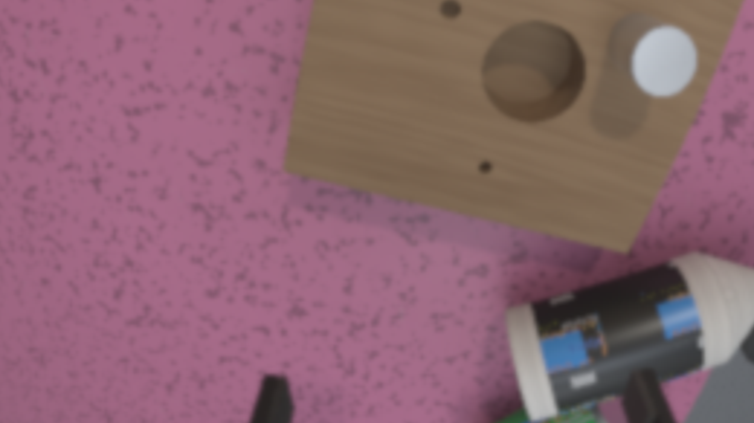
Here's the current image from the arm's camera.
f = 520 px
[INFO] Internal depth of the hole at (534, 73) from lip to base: 2.6 centimeters
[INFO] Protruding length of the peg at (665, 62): 2.9 centimeters
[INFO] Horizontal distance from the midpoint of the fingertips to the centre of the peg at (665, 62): 10.3 centimeters
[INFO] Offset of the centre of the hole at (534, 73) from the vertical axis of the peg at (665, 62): 4.6 centimeters
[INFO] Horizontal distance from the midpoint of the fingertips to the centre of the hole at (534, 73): 6.3 centimeters
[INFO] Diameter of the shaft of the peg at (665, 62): 2.6 centimeters
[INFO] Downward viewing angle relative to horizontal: 58 deg
